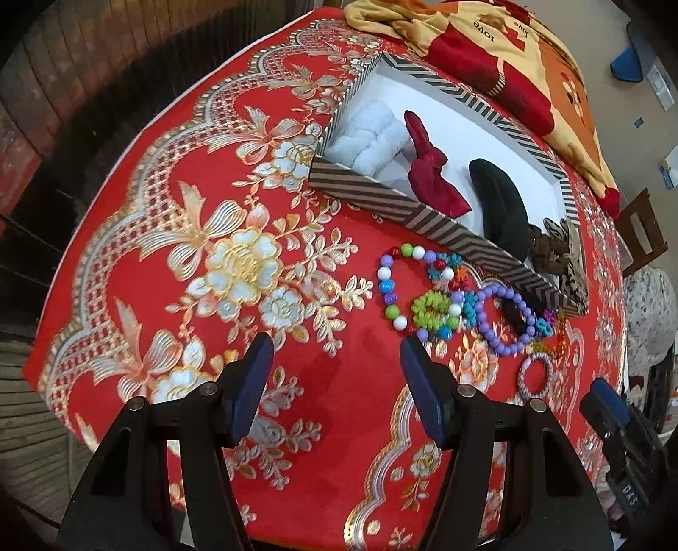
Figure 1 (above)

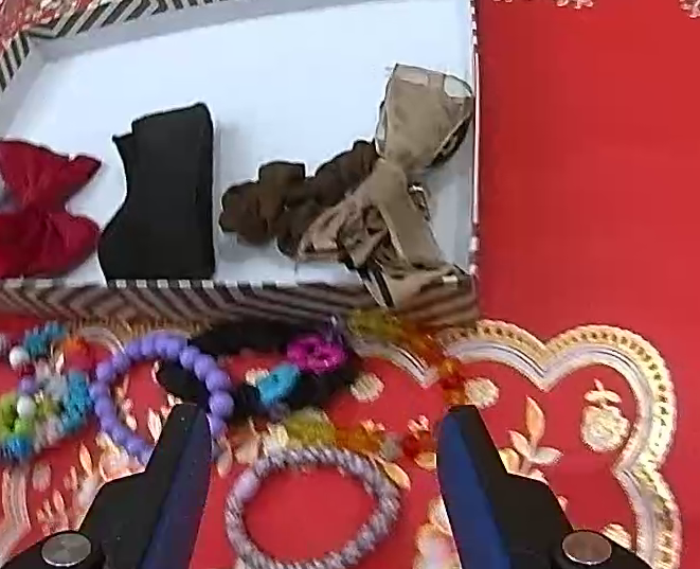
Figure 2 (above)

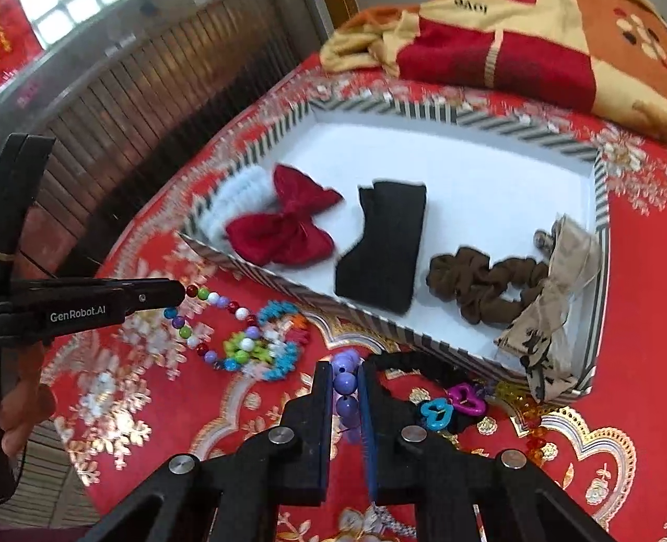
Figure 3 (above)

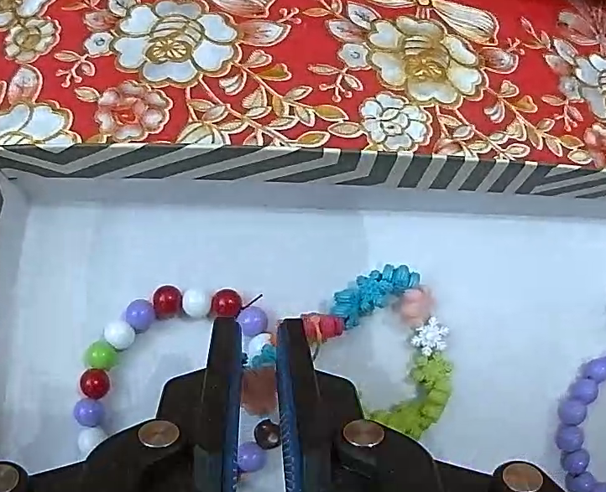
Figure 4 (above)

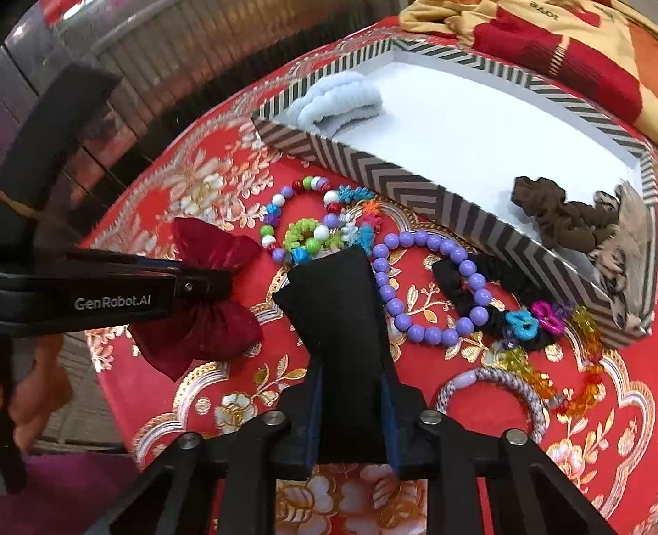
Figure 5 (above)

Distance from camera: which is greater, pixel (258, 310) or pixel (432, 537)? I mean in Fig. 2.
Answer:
Pixel (258, 310)
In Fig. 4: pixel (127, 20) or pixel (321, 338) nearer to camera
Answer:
Pixel (321, 338)
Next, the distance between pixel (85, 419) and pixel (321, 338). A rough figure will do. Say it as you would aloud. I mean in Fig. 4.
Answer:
Eight centimetres
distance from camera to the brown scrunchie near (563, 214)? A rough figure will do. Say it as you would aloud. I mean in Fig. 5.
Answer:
Thirteen centimetres
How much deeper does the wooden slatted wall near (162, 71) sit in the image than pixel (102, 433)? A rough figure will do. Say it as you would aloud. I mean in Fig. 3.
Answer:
Twenty centimetres
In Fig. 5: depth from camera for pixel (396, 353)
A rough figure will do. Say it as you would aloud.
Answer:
Fourteen centimetres
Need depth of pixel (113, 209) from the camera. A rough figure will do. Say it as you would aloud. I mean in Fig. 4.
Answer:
Seventeen centimetres
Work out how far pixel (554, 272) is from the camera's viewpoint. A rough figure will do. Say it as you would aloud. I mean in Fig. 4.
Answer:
Eighteen centimetres
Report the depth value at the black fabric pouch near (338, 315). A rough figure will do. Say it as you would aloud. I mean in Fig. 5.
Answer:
Thirteen centimetres
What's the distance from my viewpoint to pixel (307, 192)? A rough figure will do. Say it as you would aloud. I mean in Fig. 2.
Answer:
Twenty-eight centimetres
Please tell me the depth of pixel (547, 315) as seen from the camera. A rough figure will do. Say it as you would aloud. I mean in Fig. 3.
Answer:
Fourteen centimetres
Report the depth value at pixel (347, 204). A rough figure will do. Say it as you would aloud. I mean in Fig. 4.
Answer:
Seventeen centimetres
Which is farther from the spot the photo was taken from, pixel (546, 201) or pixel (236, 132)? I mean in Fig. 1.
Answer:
Pixel (546, 201)
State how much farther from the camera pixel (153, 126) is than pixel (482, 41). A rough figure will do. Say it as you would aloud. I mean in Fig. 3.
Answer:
Thirteen centimetres
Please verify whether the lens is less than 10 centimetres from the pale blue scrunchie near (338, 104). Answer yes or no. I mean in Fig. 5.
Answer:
No
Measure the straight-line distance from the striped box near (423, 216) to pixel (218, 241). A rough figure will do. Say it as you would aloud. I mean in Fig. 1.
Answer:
Fourteen centimetres
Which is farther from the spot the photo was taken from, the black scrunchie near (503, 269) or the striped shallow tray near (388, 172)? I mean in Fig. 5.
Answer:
The striped shallow tray
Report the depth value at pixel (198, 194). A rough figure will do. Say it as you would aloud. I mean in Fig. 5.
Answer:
Twenty-five centimetres
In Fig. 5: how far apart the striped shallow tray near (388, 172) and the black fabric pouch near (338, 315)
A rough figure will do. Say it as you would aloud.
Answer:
Nine centimetres
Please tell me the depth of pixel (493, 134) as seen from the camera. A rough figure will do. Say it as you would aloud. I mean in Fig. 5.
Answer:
Twenty centimetres
